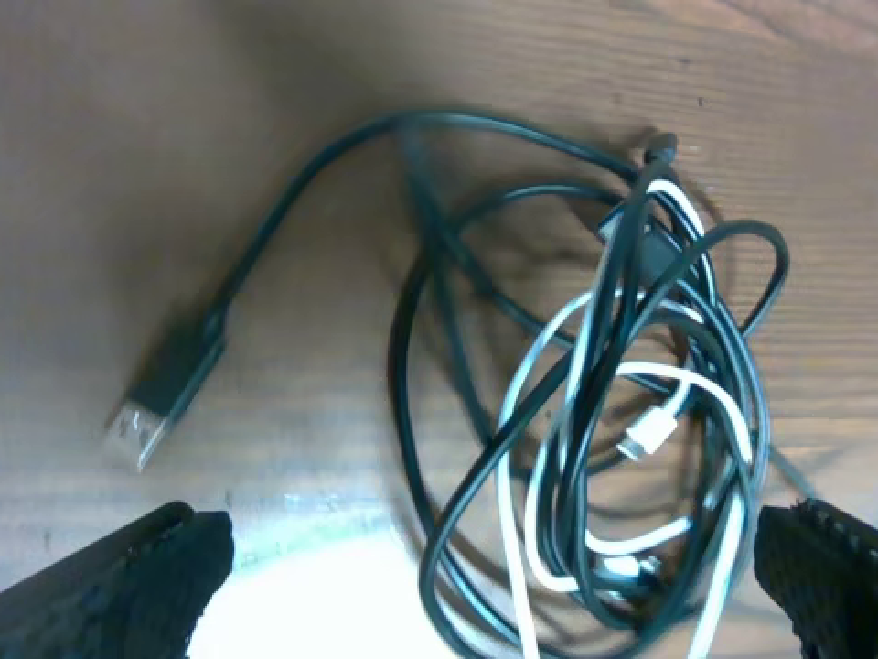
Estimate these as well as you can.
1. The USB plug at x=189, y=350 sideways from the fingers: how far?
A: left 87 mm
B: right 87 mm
A
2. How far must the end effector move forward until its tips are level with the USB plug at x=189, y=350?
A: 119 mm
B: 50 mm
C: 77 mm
C
